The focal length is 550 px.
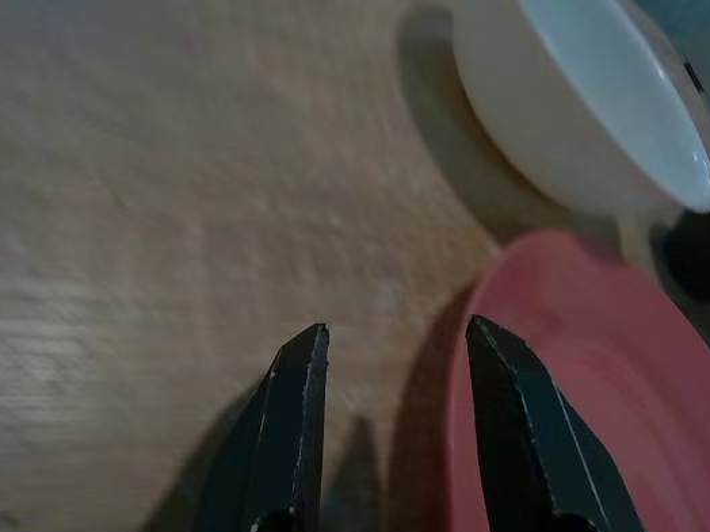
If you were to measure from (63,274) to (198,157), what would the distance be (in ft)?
0.151

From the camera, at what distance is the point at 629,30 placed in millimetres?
279

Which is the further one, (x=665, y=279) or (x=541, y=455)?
(x=665, y=279)

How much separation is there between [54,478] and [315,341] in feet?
0.156

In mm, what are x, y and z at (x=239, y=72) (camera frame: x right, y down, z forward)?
(-33, -56, 161)

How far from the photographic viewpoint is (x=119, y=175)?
12.1cm

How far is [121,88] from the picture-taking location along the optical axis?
13.1cm

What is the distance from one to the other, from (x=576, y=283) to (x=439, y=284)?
55mm

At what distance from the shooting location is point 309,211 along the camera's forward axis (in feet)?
0.505

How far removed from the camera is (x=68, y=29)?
12.9 centimetres

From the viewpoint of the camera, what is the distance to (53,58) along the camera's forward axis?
123 mm

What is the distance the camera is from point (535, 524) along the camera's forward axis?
69 millimetres

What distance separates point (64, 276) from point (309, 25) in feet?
0.429

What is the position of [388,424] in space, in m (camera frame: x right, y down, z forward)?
(0.008, 0.039, 0.135)

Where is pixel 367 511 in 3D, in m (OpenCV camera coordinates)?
(0.003, 0.053, 0.120)

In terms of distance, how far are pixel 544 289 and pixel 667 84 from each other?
15.9cm

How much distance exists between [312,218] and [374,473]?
6.8 centimetres

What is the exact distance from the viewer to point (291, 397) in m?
0.081

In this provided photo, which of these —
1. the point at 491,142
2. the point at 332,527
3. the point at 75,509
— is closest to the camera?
the point at 75,509

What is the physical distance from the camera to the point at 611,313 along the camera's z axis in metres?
0.218

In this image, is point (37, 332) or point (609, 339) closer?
point (37, 332)

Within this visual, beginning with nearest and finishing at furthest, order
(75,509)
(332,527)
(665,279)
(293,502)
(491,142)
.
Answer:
(293,502)
(75,509)
(332,527)
(491,142)
(665,279)

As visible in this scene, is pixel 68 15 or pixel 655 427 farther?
pixel 655 427
